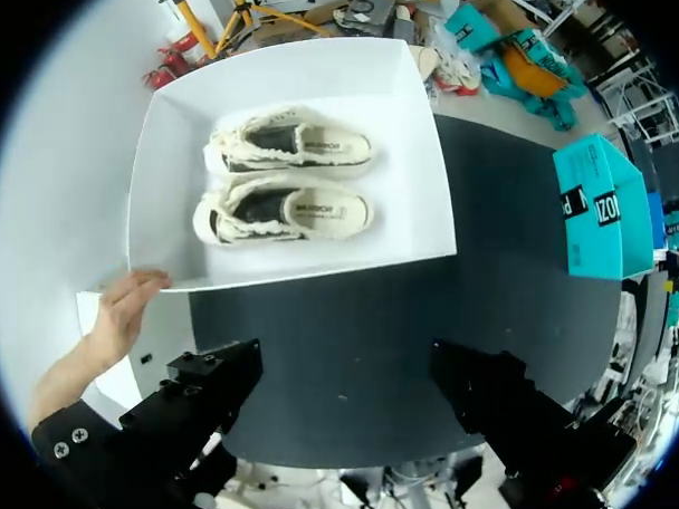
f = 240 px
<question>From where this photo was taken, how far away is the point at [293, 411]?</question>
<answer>13.4 inches</answer>
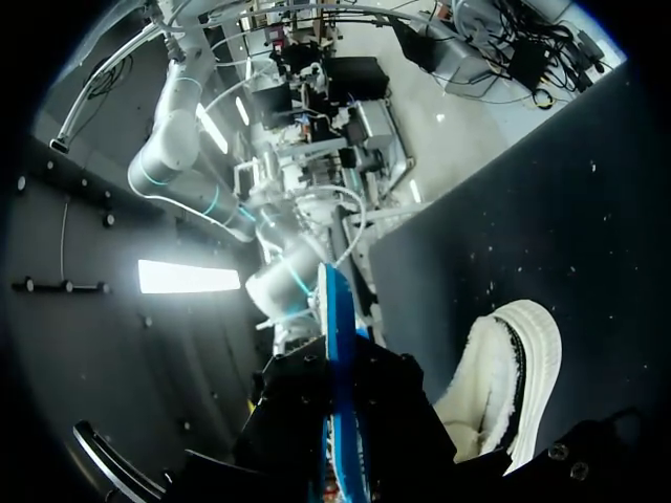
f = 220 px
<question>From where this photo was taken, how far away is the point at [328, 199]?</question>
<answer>173.6 inches</answer>
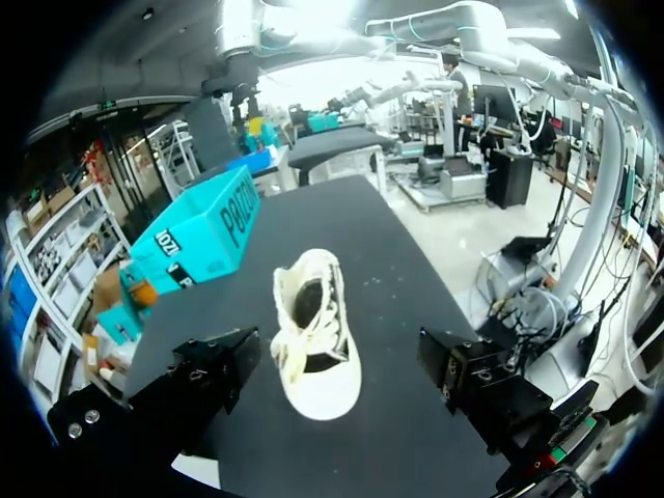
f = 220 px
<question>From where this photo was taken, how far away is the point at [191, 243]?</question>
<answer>15.5 inches</answer>
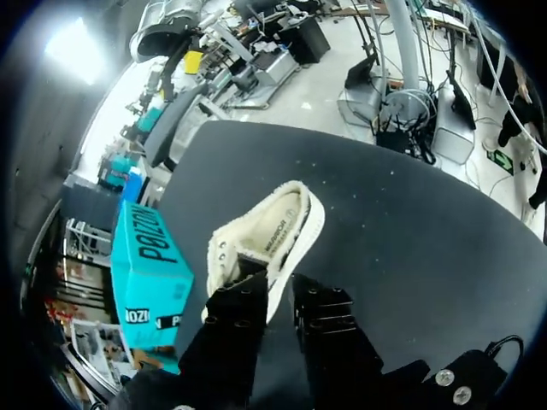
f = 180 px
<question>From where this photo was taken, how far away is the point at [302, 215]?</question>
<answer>8.4 inches</answer>
